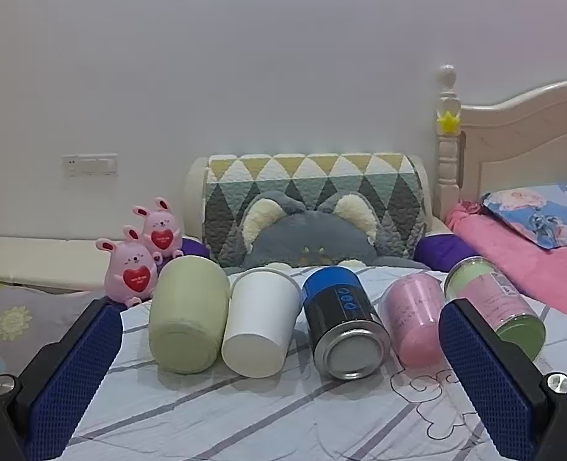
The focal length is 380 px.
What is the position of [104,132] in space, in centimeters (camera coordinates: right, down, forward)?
(-65.2, -34.3, 124.9)

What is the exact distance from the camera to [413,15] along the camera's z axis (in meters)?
1.087

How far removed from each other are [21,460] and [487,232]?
120.0 cm

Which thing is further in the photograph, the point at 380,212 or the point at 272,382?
the point at 380,212

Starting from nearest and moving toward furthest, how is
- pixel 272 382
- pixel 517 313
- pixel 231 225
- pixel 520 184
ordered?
pixel 517 313, pixel 272 382, pixel 231 225, pixel 520 184

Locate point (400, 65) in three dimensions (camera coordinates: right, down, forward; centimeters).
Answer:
(39.5, -54.0, 114.6)

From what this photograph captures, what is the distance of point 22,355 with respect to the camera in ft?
2.548

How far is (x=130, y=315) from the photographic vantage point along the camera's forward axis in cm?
40.4

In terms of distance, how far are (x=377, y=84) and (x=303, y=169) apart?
385 mm

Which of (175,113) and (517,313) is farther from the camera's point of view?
(175,113)

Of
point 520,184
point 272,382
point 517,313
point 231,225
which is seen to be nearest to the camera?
point 517,313

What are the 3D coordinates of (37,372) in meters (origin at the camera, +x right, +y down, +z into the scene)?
(-0.056, 0.034, 0.071)

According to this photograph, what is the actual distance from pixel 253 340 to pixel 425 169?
3.691 ft

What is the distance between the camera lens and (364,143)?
1.237 meters

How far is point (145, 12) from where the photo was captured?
3.611 ft

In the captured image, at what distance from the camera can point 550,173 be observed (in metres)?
1.203

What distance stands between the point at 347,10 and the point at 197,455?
4.122ft

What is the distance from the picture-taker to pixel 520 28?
3.516 feet

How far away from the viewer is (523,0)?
3.387 feet

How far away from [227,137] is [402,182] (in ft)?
1.926

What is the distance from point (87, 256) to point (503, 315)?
1.288 meters

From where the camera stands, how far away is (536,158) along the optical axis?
3.906 feet

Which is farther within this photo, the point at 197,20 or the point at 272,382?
the point at 197,20
